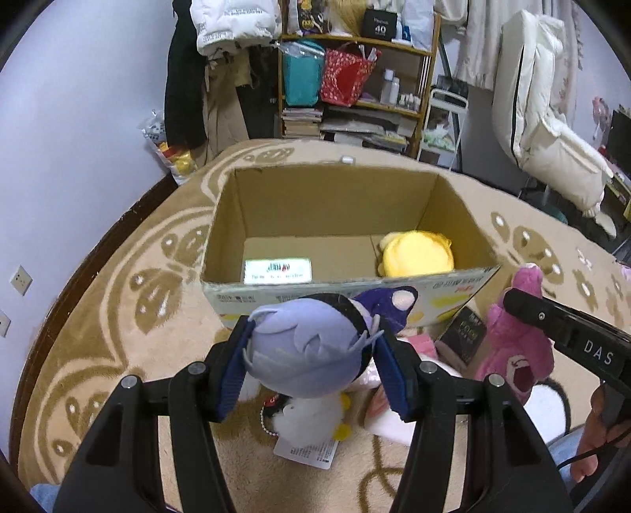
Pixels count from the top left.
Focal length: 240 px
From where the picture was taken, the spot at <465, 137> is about 45.9 inches away.
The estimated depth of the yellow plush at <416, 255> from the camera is 10.4 inches.
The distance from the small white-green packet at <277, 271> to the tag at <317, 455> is 6.9 inches.
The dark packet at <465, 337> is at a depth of 8.3 inches.
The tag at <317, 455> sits 6.6 inches from the camera.
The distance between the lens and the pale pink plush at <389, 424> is 6.4 inches.
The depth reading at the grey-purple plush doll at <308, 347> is 3.6 inches.
